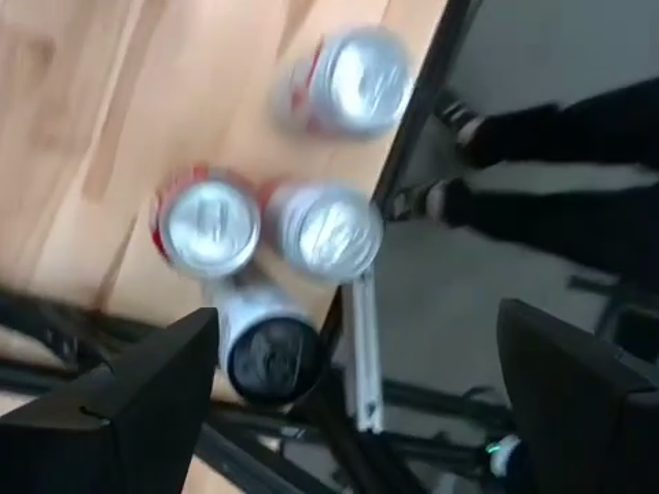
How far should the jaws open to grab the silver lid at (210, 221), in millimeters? Around 52 millimeters, I'd say.
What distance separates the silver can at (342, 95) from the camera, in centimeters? The camera is 25.3 centimeters from the silver can at (342, 95).
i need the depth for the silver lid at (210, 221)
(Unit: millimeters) Around 240 millimeters.
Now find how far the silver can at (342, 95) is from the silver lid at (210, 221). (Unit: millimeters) roughly 103 millimeters
